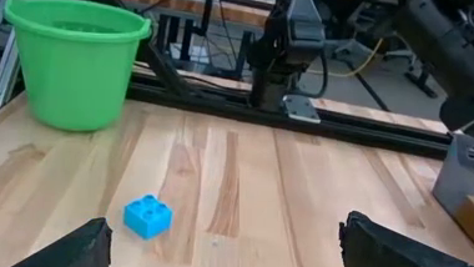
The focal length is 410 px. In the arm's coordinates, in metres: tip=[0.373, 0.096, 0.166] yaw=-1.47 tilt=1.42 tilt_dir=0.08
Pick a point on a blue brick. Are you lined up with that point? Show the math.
Blue brick: pixel (149, 215)
Where the gripper would land if lowered vertically: below the image
Offset right in the image ≈ -0.034 m
Offset up in the image ≈ 0.212 m
Image right, in the arm's axes = (cos(yaw), sin(yaw)) = (cos(-1.47), sin(-1.47)) = (0.101, -0.995)
Image up, in the arm's axes = (-sin(yaw), cos(yaw)) = (0.995, 0.101)
Move = offset right × image right + offset up × image up = -0.034 × (0.101, -0.995) + 0.212 × (0.995, 0.101) = (0.208, 0.055) m
Target = tip + move = (0.373, 0.096) + (0.208, 0.055) = (0.581, 0.151) m
Distance to move = √(0.208² + 0.055²) = 0.215 m
Lined up (within 0.02 m)? 0.215 ≥ 0.02, so no
